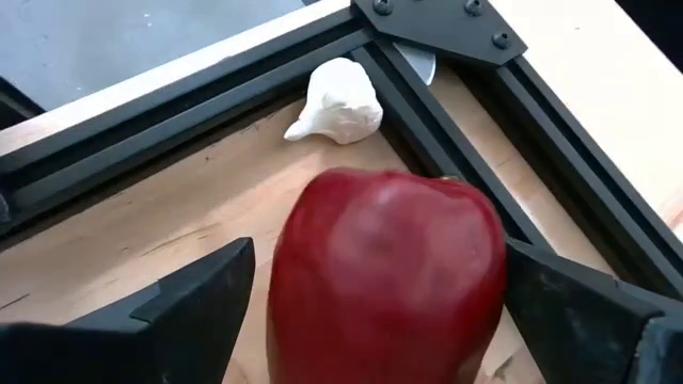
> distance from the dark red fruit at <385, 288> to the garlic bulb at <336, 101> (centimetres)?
Roughly 7.9 centimetres in a straight line.
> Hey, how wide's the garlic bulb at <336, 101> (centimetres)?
Around 3.2 centimetres, I'd say.
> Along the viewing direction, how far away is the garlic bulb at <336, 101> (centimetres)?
Around 13.5 centimetres.
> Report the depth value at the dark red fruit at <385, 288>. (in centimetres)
Estimated at 8.3 centimetres.
